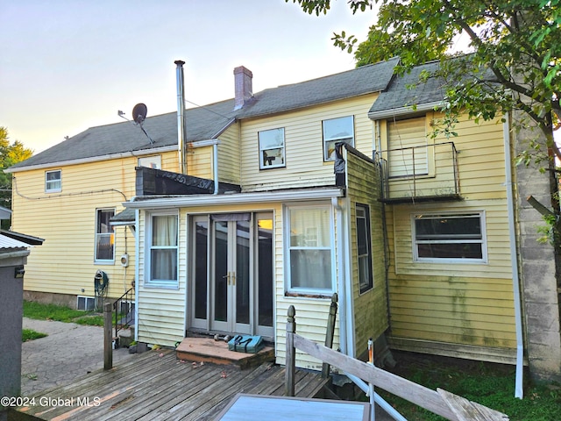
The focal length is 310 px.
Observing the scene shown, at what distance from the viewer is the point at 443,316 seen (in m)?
6.74

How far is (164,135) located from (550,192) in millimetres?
10966

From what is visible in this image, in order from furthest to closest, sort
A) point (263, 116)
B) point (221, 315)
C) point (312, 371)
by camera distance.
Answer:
1. point (263, 116)
2. point (221, 315)
3. point (312, 371)

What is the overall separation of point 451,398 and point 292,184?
7.32m

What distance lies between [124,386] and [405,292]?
573 centimetres

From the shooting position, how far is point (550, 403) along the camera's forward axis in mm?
5074

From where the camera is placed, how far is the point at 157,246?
661 centimetres

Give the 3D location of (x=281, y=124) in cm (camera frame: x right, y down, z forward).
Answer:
(4, -258, 948)

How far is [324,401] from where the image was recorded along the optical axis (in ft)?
8.50

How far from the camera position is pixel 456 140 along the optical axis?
6.84 meters

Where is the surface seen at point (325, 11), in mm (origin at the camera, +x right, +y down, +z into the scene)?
(677, -2979, 4703)

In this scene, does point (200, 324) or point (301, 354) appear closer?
point (301, 354)

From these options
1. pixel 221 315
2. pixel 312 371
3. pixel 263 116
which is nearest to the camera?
pixel 312 371

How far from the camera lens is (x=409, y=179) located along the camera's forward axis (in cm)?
720

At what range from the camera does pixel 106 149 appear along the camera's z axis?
37.8 ft

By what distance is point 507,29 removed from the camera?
4.39 m

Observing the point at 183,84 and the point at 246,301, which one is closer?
the point at 246,301

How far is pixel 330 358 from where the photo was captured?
345cm

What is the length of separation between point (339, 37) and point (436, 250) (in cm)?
486

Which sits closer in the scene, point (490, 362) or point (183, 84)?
point (490, 362)

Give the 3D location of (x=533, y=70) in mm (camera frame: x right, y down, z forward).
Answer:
(3429, -1896, 4250)

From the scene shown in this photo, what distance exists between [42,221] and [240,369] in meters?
11.4

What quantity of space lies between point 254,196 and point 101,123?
14.1 metres
